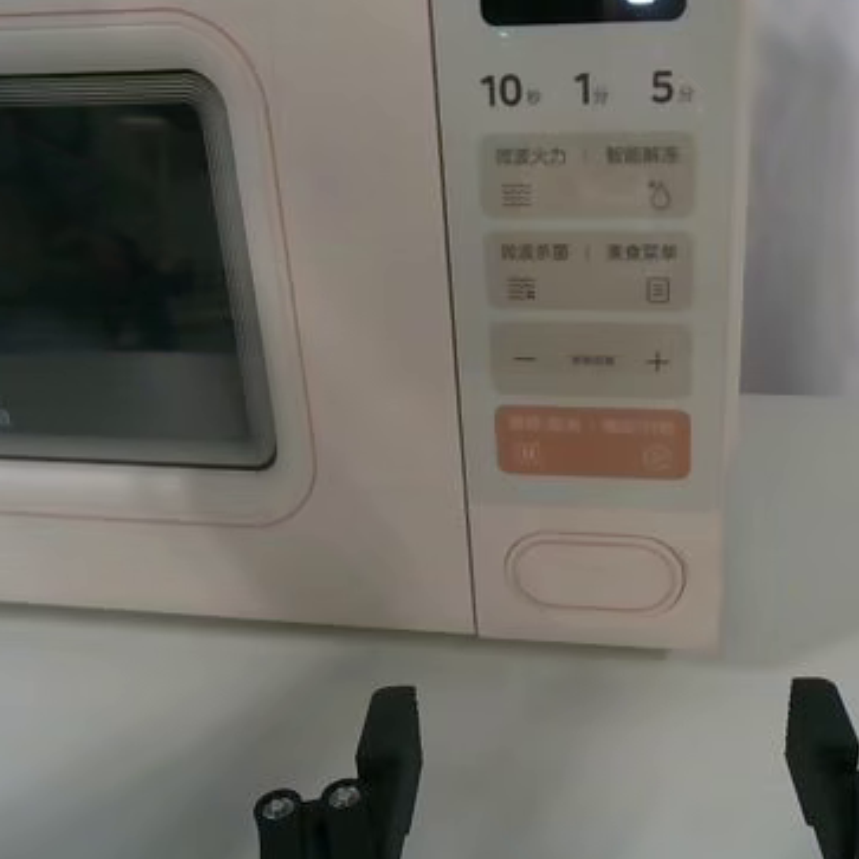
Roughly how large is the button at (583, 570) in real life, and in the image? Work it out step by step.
True size ≈ 5.8 cm
Endpoints: (504, 567), (684, 576)
Apparent size = √((684 - 504)² + (576 - 567)²) = 180 px
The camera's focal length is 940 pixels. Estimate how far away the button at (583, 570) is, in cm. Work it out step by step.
Depth = focal length × true size / apparent size = 940 × 5.8 / 180 = 30.3 cm
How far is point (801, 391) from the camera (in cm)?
62.8
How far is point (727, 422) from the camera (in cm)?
27.4
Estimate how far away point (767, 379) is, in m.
0.629
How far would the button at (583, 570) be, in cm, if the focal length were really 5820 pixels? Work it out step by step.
Depth = focal length × true size / apparent size = 5820 × 5.8 / 180 = 187.5 cm
